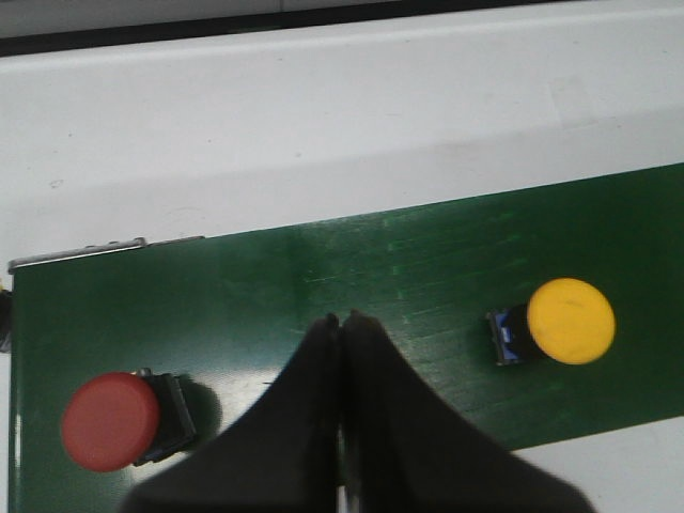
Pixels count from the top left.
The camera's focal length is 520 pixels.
Operator: Please determine how far apart pixel (64, 62) and pixel (305, 157) are. [millimetres]
Robot: 209 millimetres.
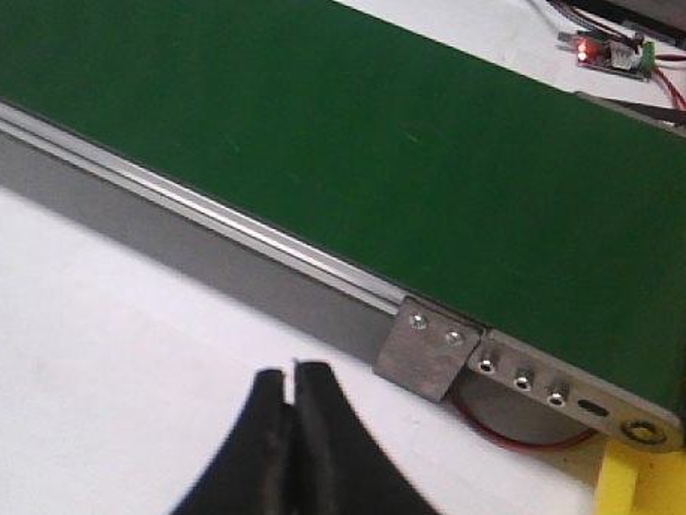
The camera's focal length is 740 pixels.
Operator: Please determine how far apart pixel (634, 26) and pixel (306, 322) are. [millimetres]
Robot: 339 millimetres.
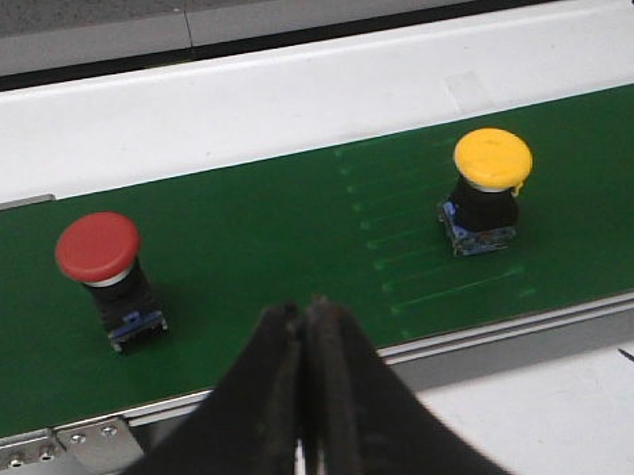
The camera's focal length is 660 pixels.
Operator: Please determine how far apart pixel (337, 42) and pixel (266, 203) are. [millimetres]
Robot: 250 millimetres.
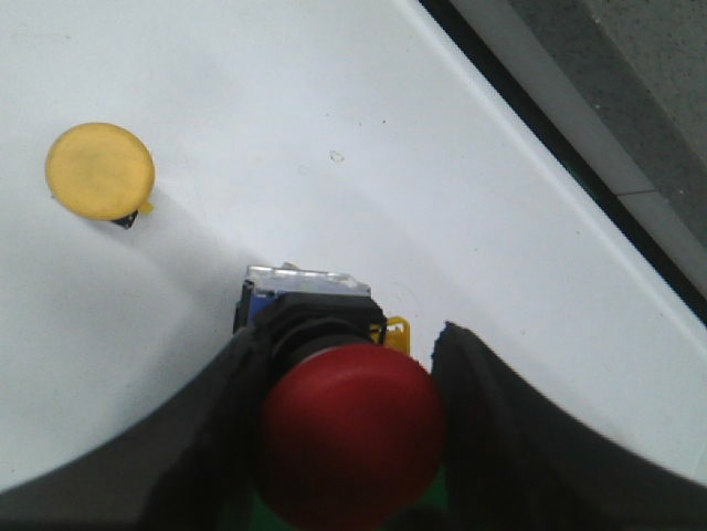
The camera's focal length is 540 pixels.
Operator: Please determine how far apart pixel (699, 489) and pixel (112, 363) are. [millimetres]
Robot: 268 millimetres.
